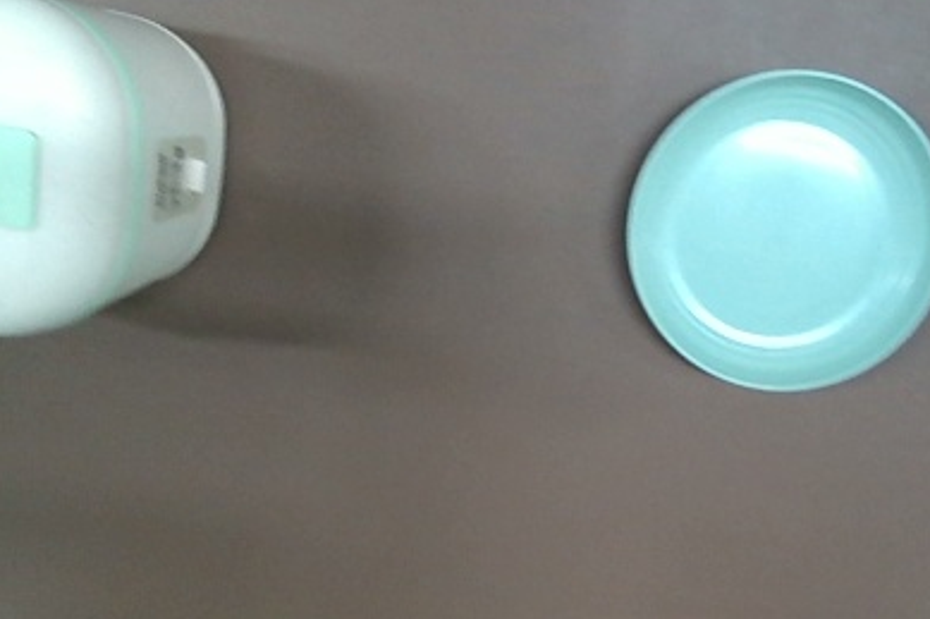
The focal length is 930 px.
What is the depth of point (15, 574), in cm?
64.1
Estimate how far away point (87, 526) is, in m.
0.63
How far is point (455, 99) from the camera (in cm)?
56.9
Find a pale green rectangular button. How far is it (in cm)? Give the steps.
Location: (5, 149)
Opposite edges: (8, 127), (8, 228)
Size in the image = 228 - 127 = 101 px
Actual size ≈ 4.4 cm
Distance from the camera = focal length · actual size / size in the image = 930 · 4.4 / 101 = 40.5 cm
